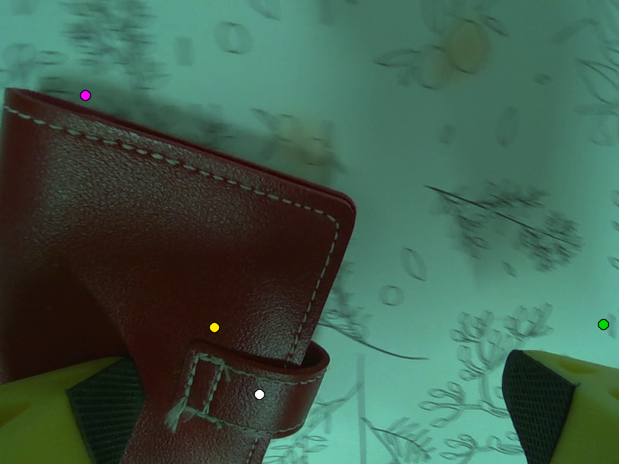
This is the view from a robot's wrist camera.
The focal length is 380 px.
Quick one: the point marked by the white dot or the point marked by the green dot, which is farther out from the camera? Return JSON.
{"value": "point marked by the green dot"}
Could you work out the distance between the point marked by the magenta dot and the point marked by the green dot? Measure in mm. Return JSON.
{"value_mm": 169}
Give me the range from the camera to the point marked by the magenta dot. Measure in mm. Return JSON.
{"value_mm": 83}
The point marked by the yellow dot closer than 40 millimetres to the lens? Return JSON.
{"value": false}
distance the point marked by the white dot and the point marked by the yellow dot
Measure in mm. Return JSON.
{"value_mm": 20}
